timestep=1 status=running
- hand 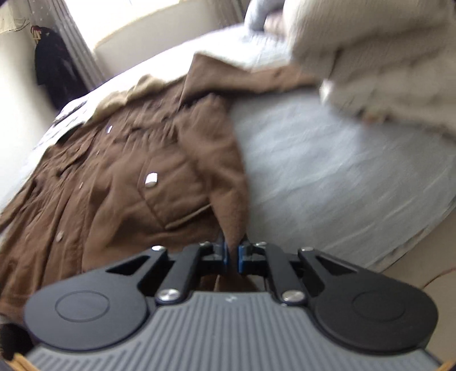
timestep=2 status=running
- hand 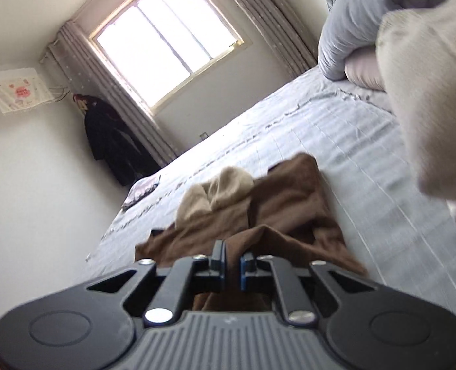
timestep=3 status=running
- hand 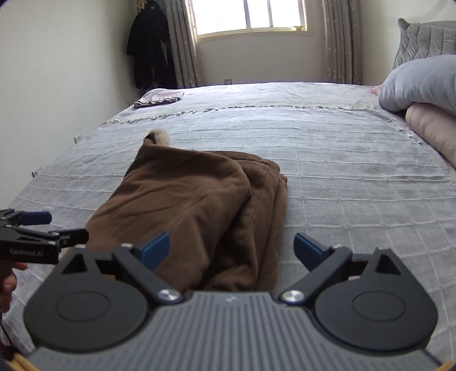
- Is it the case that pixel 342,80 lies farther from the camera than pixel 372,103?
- Yes
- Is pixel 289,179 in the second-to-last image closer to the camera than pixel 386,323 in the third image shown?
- No
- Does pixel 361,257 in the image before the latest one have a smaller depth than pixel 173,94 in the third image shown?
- Yes
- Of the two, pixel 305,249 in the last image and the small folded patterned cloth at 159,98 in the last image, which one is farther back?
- The small folded patterned cloth at 159,98 in the last image
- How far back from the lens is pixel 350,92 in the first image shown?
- 24.6 cm
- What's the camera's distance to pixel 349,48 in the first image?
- 19.8 cm
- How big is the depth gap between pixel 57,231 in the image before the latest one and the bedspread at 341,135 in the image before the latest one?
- 104.2 cm
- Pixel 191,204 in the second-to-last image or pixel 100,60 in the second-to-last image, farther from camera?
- Pixel 100,60 in the second-to-last image
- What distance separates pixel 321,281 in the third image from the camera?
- 6.5 cm
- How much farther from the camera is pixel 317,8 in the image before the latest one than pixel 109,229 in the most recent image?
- 134.7 cm
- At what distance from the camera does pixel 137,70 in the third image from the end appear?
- 113.9 cm
